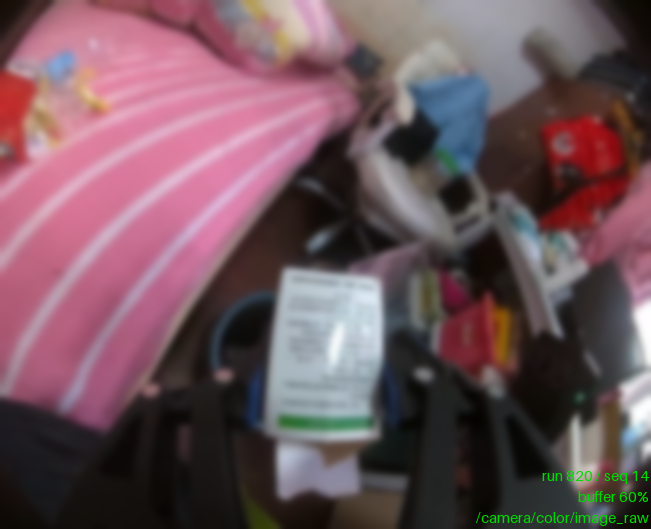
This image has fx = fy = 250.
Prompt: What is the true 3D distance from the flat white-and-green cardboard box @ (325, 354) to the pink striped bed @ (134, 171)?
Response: 268 millimeters.

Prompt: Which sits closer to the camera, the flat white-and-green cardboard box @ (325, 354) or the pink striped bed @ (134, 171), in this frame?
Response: The flat white-and-green cardboard box.

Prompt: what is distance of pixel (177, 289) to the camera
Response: 257 millimeters.

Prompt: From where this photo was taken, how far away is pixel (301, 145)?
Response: 566 millimeters.

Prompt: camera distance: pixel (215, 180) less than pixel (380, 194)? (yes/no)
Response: Yes.

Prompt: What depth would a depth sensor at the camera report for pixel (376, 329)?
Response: 96 millimeters.

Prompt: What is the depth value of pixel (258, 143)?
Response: 392 millimeters.

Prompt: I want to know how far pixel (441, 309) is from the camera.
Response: 892 millimeters.

